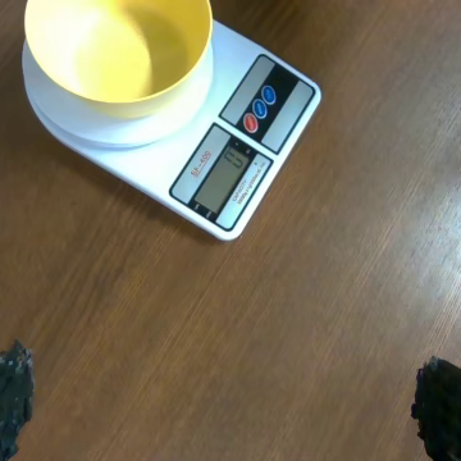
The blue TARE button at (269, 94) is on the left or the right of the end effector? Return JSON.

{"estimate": "right"}

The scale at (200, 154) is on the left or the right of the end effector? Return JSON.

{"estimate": "left"}

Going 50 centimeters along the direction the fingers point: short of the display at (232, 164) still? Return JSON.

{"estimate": false}

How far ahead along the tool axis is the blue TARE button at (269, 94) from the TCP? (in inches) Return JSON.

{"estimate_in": 11.0}

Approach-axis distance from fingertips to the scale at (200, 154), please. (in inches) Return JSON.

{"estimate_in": 9.5}

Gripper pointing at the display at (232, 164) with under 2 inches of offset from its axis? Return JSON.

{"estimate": true}

